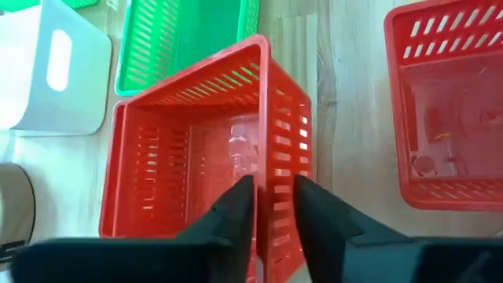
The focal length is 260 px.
The distance from the fingertips to the red basket seen at <444, 34> is 0.162 m.
